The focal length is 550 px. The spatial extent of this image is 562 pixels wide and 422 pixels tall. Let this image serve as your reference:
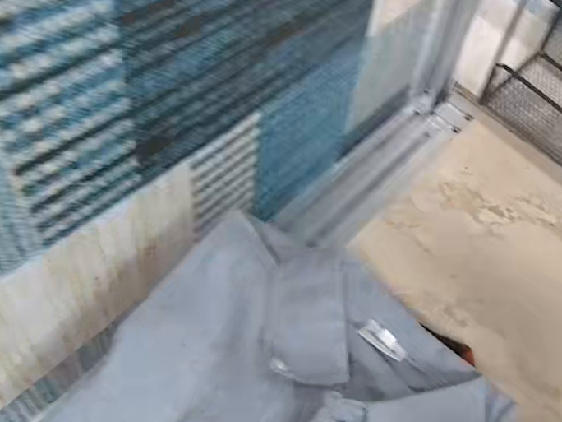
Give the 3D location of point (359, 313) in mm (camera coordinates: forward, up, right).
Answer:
(362, -65, 53)

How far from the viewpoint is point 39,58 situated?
284 mm

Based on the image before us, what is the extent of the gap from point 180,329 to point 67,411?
0.07 meters

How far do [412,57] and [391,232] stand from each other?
0.22 meters

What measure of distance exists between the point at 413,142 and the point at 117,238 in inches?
13.54

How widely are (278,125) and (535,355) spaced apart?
28.6 centimetres

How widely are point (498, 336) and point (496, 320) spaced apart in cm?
1.6

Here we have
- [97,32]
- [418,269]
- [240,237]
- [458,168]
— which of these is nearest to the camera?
[97,32]

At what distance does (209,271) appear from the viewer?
366 millimetres

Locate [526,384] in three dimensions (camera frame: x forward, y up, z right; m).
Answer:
(0.422, -0.135, 0.206)

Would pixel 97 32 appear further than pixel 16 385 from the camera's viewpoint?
No

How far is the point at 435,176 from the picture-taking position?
0.56 m

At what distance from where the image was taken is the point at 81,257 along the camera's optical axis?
14.98 inches

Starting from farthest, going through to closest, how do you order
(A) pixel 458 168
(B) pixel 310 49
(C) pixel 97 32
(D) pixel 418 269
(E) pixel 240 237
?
1. (A) pixel 458 168
2. (D) pixel 418 269
3. (B) pixel 310 49
4. (E) pixel 240 237
5. (C) pixel 97 32

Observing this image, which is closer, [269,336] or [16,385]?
[269,336]

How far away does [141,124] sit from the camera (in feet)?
1.17

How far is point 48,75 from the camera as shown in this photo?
0.29 m

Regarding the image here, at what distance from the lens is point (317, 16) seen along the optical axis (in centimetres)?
43.5

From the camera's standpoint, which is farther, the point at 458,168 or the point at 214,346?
the point at 458,168

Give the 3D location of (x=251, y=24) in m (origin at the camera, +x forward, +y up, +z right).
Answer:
(0.383, 0.108, -0.014)

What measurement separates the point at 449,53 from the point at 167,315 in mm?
461

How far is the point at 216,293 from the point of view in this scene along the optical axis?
1.178 feet

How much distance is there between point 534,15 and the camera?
54.9 cm
